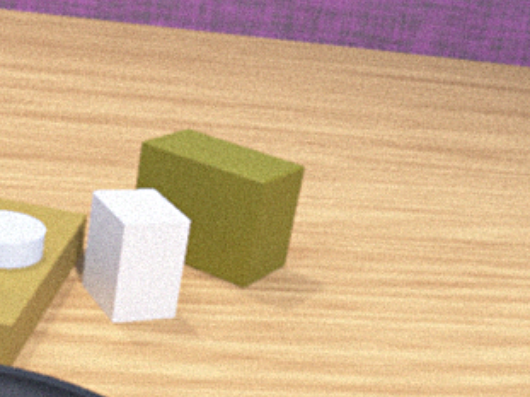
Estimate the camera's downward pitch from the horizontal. around 19 deg
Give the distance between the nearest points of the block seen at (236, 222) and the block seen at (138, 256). around 3 cm
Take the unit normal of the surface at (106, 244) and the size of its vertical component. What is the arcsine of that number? around 0 deg
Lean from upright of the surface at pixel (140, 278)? around 0 deg
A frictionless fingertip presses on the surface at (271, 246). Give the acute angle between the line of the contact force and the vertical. around 90 deg
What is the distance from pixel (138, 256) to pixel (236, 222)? around 7 cm
